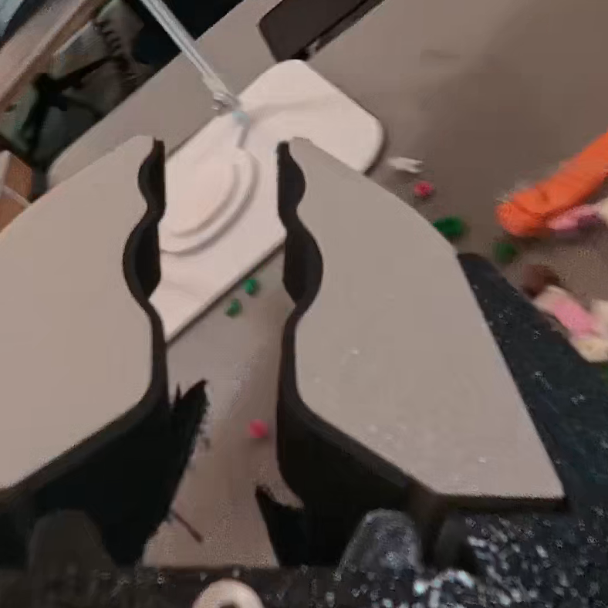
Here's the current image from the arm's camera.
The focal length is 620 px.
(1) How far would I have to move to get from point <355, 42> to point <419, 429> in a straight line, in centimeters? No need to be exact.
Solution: Best guess: 39 centimeters.
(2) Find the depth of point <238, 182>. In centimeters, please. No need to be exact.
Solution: Somewhere near 39 centimeters.
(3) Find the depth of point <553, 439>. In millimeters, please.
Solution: It's roughly 76 millimeters from the lens.
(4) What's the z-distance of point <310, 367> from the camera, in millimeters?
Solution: Close to 79 millimeters.
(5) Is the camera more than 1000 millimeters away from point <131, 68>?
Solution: yes
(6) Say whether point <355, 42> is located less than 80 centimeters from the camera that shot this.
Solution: yes
